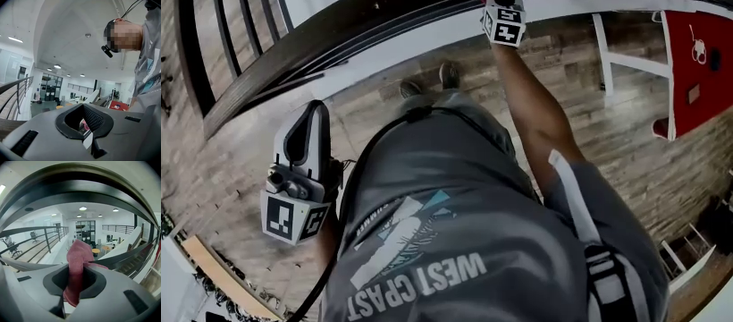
Camera distance of pixel (97, 221)? 820 cm
What's the z-distance of pixel (105, 237) from the camera? 922 cm
How far away from the viewer does pixel (117, 219) sit? 492 cm
Compare the depth of pixel (97, 224) and pixel (50, 227). Which is farther? Pixel (97, 224)
Depth reading at pixel (47, 223)? 407 cm
how far away is pixel (45, 210) from the camera in this shot 371 cm
